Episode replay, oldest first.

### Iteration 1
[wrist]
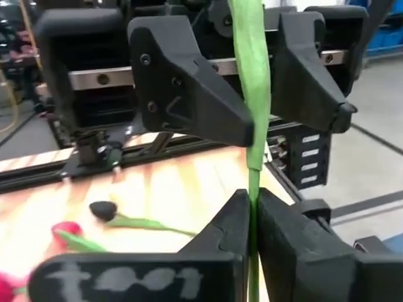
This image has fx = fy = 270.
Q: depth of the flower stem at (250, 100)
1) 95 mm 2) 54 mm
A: 1) 95 mm
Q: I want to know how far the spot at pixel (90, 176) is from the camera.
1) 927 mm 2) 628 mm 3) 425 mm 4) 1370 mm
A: 2) 628 mm
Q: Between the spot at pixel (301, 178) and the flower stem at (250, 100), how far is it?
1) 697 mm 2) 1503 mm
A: 1) 697 mm

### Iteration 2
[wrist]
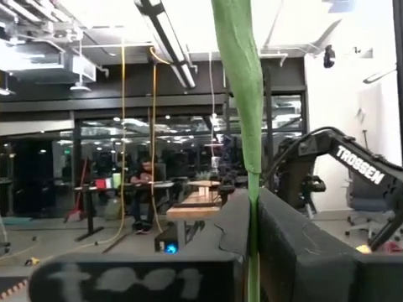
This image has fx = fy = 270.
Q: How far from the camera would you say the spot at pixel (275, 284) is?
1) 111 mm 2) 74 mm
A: 2) 74 mm
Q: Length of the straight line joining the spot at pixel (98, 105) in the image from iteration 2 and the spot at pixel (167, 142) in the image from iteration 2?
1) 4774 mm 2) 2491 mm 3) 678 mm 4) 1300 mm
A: 4) 1300 mm
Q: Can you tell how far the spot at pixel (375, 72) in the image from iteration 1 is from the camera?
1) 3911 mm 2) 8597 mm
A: 1) 3911 mm

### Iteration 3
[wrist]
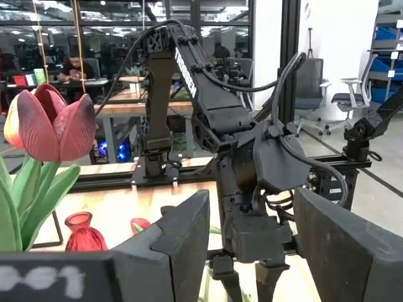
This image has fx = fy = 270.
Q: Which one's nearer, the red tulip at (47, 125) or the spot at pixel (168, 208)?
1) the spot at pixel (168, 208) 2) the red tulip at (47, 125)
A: 2) the red tulip at (47, 125)
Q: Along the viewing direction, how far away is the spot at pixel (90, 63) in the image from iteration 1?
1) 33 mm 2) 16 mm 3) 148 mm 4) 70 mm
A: 3) 148 mm
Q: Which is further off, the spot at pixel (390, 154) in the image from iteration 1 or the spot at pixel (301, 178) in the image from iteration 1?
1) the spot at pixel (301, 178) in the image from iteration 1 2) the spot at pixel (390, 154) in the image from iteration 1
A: 2) the spot at pixel (390, 154) in the image from iteration 1
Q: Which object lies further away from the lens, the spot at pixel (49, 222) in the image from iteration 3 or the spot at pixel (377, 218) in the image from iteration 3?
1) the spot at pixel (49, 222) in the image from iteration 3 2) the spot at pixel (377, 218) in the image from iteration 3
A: 2) the spot at pixel (377, 218) in the image from iteration 3
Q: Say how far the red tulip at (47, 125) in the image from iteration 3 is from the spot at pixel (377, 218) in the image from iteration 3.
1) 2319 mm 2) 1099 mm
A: 1) 2319 mm
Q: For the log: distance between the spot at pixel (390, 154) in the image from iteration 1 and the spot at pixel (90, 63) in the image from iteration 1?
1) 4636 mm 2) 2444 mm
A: 2) 2444 mm
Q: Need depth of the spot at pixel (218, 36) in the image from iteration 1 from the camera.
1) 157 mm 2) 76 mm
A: 1) 157 mm
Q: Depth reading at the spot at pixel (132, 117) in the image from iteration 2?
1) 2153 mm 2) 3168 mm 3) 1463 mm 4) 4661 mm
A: 4) 4661 mm
